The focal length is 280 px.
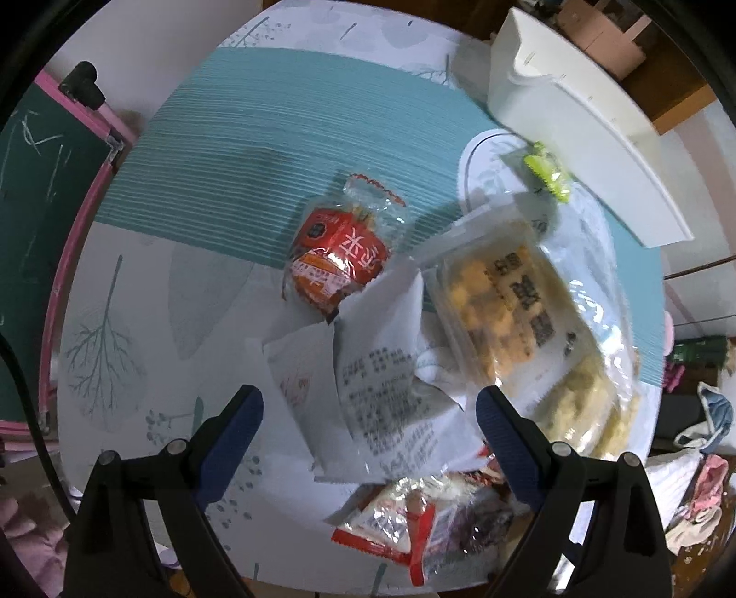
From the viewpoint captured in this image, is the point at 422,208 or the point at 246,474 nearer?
the point at 246,474

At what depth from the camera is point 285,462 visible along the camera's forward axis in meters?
0.145

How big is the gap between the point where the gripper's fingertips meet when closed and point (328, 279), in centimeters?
5.4

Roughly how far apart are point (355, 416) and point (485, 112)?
28.3cm

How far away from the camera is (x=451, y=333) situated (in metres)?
0.141

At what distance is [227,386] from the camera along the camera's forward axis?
145 mm

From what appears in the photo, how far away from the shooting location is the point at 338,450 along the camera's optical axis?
9.9cm

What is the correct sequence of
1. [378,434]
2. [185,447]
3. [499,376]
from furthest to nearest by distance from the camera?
1. [499,376]
2. [378,434]
3. [185,447]

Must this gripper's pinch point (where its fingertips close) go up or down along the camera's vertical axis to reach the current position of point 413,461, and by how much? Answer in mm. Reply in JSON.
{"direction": "down", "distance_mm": 27}

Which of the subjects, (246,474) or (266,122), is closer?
(246,474)

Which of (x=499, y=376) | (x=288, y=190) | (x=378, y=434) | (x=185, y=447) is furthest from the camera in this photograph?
(x=288, y=190)

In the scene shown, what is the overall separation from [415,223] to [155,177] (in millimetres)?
196

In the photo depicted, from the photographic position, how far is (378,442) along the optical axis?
0.320 feet

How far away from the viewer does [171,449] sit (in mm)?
64

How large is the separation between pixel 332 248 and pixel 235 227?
0.239ft

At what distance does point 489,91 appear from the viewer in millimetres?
196

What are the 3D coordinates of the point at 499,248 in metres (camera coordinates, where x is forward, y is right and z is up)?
(0.145, 0.076, 0.036)

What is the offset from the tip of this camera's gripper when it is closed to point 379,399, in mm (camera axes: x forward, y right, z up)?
(-31, 5, 3)

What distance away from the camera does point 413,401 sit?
0.102m

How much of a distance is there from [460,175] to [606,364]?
0.164 metres

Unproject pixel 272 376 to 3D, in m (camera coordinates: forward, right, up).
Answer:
(0.150, -0.052, -0.036)

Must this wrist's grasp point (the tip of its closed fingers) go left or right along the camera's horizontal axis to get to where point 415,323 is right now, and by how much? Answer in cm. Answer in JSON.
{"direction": "right", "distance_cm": 2.0}

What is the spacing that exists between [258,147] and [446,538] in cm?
30.2

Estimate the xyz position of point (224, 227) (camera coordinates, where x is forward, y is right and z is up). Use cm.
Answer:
(15.5, -8.8, 5.3)

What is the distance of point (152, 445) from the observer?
0.130 m

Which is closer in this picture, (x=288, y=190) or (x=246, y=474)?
(x=246, y=474)

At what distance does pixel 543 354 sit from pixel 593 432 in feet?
0.366
